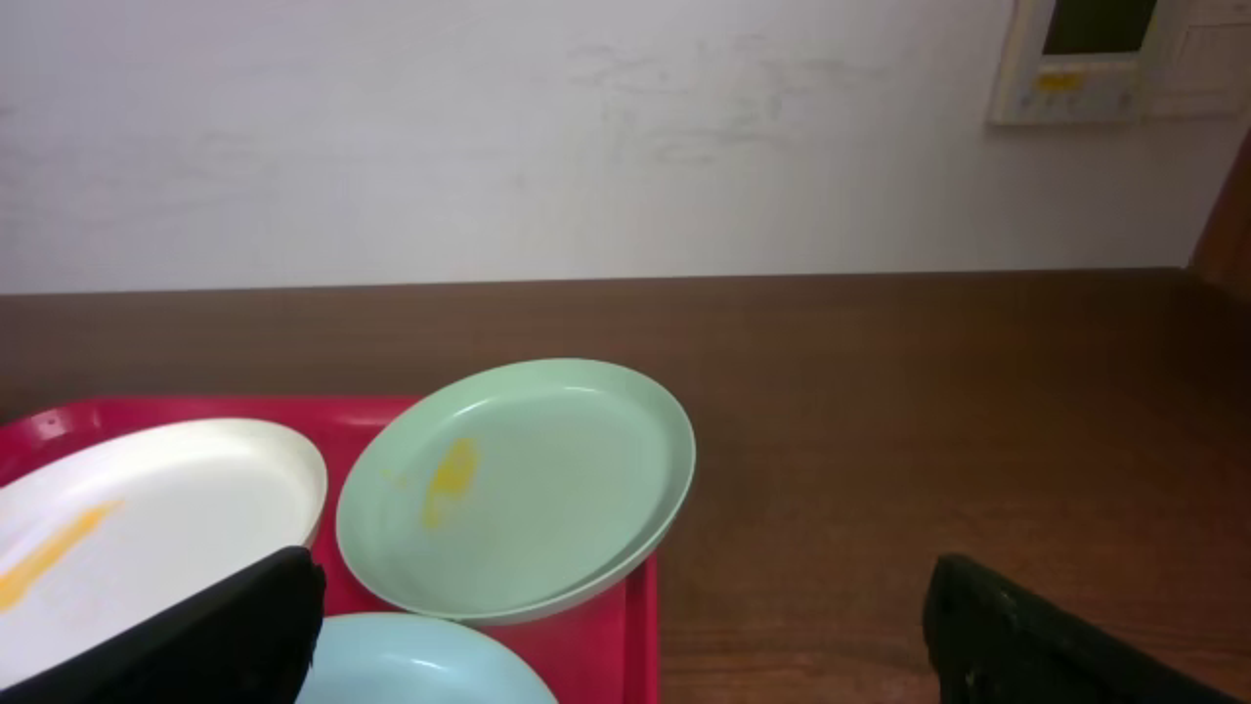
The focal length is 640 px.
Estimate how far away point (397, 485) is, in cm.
35.1
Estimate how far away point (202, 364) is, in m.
0.499
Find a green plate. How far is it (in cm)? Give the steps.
Pixel: (515, 489)
Endpoints: (341, 551), (691, 434)
Apparent span = √((691 − 341)² + (551 − 434)²) = 369 px
True span ≈ 18.5 cm
Depth = focal length × true span / apparent span = 640 × 18.5 / 369 = 32.1 cm
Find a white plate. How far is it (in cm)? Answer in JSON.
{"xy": [149, 515], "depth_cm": 34.6}
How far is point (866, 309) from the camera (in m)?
0.560
